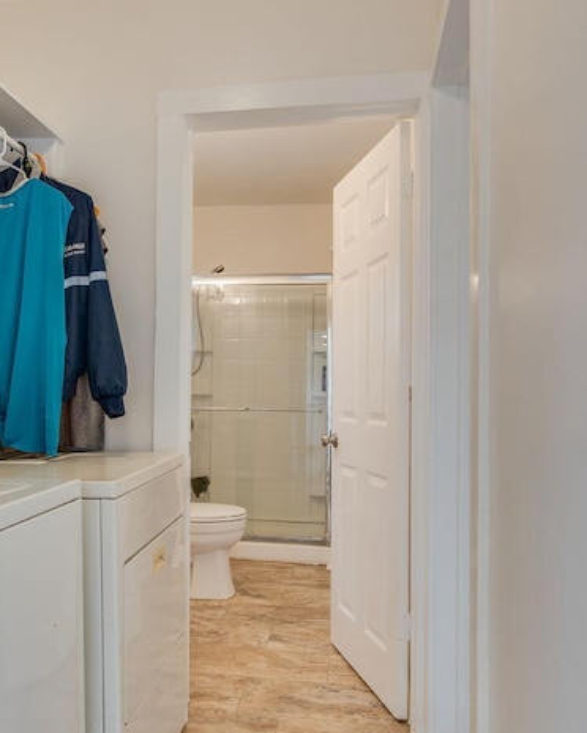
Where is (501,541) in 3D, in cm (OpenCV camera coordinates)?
(34, 29, 116)

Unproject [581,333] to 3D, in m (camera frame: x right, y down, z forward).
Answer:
(0.30, -0.03, 0.77)

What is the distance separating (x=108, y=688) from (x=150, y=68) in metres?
1.94

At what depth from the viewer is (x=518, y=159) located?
1.07m

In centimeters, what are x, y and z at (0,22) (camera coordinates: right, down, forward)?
(-104, -122, 239)

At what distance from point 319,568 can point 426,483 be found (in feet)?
7.90

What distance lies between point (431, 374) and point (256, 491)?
2.79m

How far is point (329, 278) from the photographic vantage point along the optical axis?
4644mm

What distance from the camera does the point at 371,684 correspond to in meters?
2.47

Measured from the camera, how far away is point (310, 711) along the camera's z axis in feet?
7.53

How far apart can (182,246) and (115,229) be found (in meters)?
0.25

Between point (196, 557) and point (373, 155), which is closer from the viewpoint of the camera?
point (373, 155)

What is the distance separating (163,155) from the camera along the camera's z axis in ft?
7.57

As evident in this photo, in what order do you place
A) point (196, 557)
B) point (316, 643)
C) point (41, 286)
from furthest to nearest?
1. point (196, 557)
2. point (316, 643)
3. point (41, 286)

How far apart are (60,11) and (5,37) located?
22cm

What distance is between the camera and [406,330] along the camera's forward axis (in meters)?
2.34

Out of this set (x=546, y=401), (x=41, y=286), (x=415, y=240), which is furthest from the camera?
(x=415, y=240)

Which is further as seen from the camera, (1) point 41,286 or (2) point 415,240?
(2) point 415,240

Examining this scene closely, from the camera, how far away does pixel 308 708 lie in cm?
232

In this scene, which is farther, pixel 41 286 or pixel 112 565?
pixel 41 286

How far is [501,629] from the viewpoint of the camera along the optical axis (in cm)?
116

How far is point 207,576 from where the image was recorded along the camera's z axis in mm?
3571

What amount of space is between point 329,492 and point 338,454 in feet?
5.82
